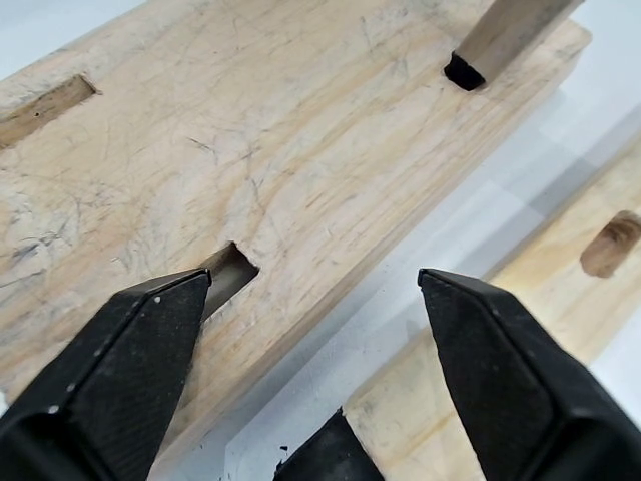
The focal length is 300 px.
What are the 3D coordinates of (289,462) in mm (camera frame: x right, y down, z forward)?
(-9, 68, 103)

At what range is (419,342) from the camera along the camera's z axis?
103mm

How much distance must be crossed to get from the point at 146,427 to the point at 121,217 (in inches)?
2.75

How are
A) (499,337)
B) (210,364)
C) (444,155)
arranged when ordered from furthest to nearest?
(444,155) > (210,364) > (499,337)

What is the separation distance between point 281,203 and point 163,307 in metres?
0.052

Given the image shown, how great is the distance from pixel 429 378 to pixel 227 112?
0.390 feet

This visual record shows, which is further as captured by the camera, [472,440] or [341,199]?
[341,199]

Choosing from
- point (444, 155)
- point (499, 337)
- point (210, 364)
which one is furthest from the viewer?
point (444, 155)

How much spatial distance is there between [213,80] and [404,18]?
0.087 m

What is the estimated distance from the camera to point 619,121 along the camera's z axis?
0.147 meters

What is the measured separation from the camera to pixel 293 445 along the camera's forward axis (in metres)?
0.105

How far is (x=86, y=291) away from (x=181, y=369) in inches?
1.72

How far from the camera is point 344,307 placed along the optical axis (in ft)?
0.401

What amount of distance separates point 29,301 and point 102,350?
0.063 metres

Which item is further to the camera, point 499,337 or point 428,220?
point 428,220

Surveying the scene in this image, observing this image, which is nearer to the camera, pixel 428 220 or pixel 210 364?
pixel 210 364

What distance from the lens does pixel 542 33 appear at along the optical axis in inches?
3.97

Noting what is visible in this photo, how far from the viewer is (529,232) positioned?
0.419 feet

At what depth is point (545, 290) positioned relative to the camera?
0.347ft

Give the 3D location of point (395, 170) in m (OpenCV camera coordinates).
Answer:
(0.028, -0.033, 0.111)

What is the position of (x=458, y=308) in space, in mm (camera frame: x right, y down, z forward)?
(36, 12, 78)

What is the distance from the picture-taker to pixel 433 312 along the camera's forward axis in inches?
3.73

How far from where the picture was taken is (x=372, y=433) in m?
0.091
